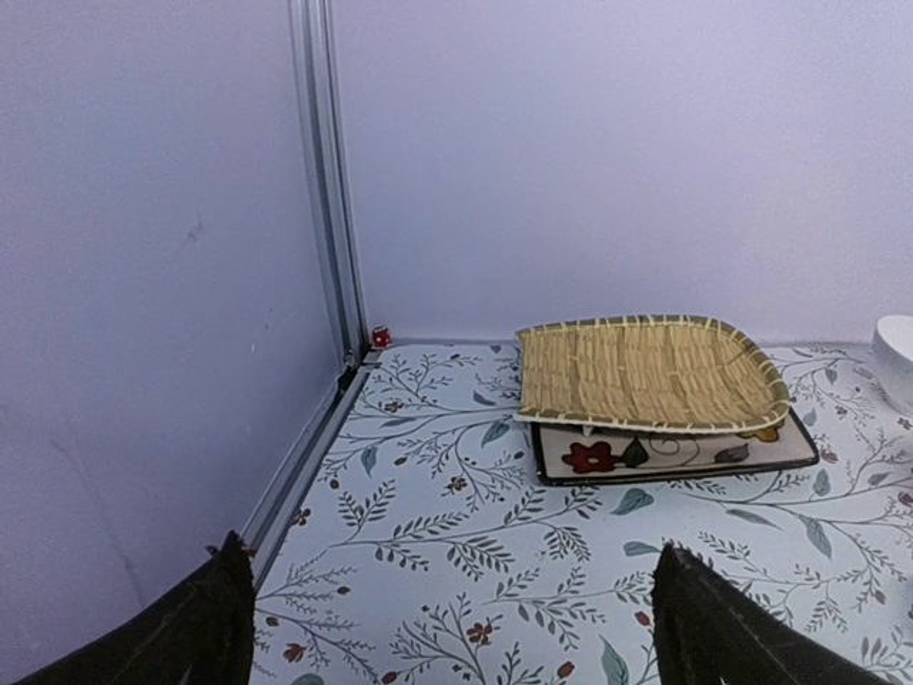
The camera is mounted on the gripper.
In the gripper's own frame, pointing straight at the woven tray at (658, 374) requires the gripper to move down.
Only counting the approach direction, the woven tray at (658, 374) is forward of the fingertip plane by 27.1 centimeters.
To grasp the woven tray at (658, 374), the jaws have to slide right.
